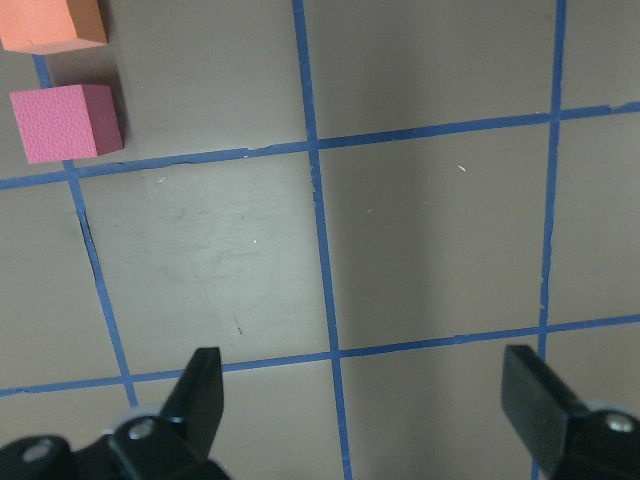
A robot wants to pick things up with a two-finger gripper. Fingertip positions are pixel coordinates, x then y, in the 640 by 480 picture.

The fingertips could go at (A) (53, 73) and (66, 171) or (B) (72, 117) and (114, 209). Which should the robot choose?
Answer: A

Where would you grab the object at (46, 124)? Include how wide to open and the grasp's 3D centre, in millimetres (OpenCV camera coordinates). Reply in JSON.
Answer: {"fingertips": [[62, 169], [79, 72]], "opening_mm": 89, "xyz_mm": [-229, -103, 416]}

